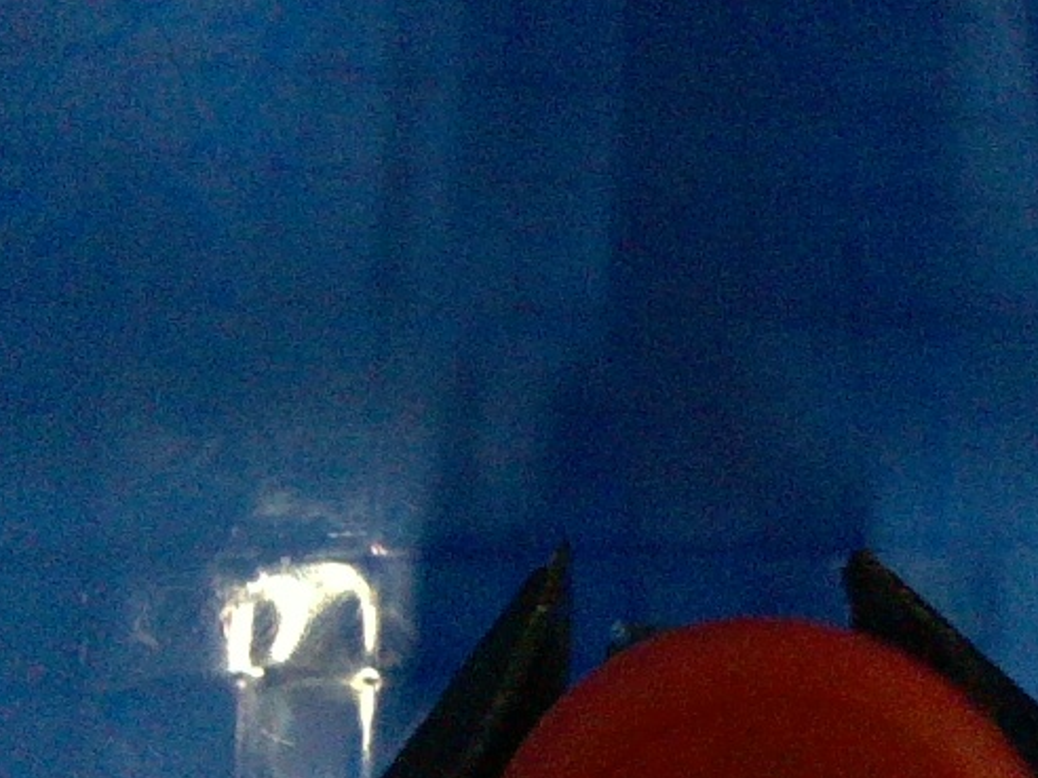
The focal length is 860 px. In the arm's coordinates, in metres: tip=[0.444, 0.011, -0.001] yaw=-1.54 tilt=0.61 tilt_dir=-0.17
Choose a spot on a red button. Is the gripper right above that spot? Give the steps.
Red button: at (777, 762)
Going straight down, the gripper lands at: (702, 603)
Offset right in the image ~ -0.003 m
Offset up in the image ~ -0.005 m
Image right, in the arm's axes = (cos(yaw), sin(yaw)) = (cos(-1.54), sin(-1.54)) = (0.031, -1.000)
Image up, in the arm's axes = (-sin(yaw), cos(yaw)) = (1.000, 0.031)
Move = offset right * image right + offset up * image up = -0.003 * (0.031, -1.000) + (-0.005) * (1.000, 0.031) = (-0.005, 0.003) m
New position = tip + move = (0.444, 0.011) + (-0.005, 0.003) = (0.439, 0.014) m
Distance to move = sqrt((-0.005)**2 + 0.003**2) = 0.006 m
Lined up (within 0.02 m)? 0.006 < 0.02, so yes
